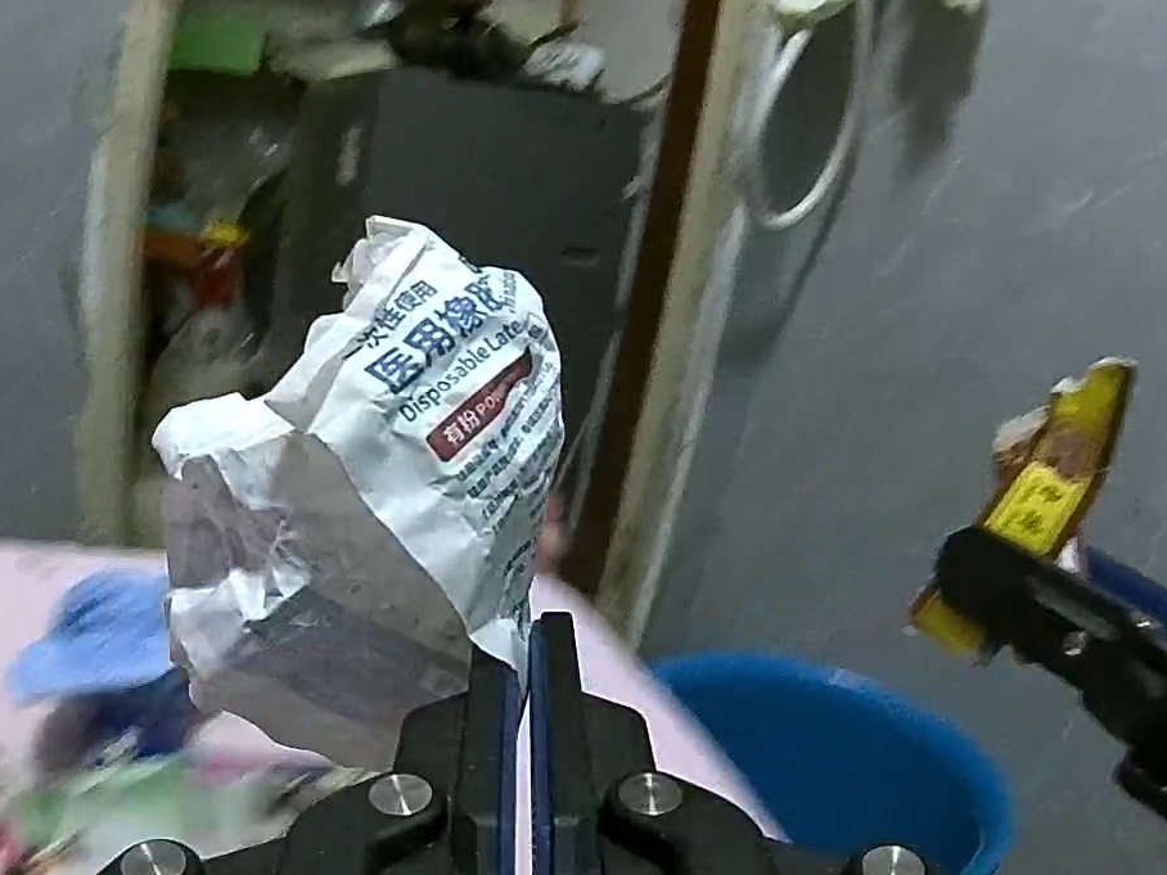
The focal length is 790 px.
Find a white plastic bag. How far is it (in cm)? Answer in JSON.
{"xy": [354, 523], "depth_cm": 10.6}
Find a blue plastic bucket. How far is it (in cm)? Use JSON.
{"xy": [846, 761], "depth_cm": 51.3}
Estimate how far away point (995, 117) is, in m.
0.712
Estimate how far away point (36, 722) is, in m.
0.254
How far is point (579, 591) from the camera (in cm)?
122.4
